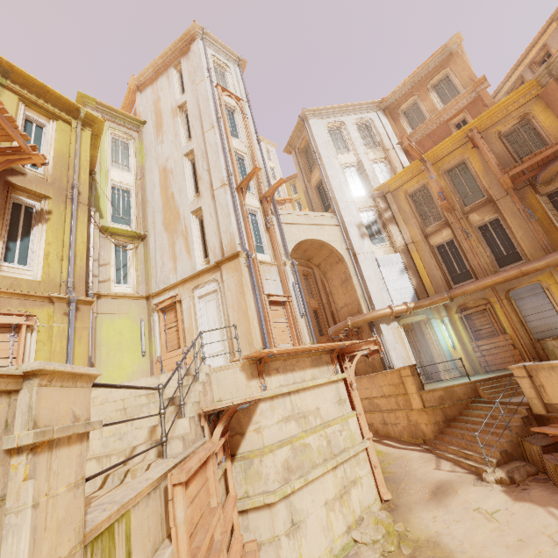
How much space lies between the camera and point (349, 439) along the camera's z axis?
890 cm

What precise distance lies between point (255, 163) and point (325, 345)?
1139cm

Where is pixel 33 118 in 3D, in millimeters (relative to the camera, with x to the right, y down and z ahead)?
(-9344, -6101, 10709)

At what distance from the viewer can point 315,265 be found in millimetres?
19296

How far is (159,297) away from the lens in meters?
13.7

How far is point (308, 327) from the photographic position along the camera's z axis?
12858 mm

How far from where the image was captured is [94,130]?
12.4m

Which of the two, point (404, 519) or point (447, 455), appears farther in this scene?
point (447, 455)

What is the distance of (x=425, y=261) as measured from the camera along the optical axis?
1672 centimetres

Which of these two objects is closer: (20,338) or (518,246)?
(20,338)

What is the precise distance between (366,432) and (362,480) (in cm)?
139

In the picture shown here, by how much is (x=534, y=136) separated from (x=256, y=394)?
1770 cm

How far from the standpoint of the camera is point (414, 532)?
743 cm

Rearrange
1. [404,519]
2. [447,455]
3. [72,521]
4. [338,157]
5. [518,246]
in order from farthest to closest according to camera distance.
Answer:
[338,157]
[518,246]
[447,455]
[404,519]
[72,521]

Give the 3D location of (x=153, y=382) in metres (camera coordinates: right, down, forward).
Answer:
(-3.22, 2.66, 7.25)

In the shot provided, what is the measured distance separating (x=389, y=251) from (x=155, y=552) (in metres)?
17.4

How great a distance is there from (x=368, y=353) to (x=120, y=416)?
9086 mm

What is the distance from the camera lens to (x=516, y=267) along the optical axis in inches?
504

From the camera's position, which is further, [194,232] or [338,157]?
[338,157]

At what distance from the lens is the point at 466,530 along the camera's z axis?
7.07 m

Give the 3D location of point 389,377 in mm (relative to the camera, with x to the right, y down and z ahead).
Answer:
(5556, 4940, 14035)

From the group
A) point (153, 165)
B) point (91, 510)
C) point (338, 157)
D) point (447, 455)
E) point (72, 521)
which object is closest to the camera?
point (72, 521)

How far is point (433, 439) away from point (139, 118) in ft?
78.7
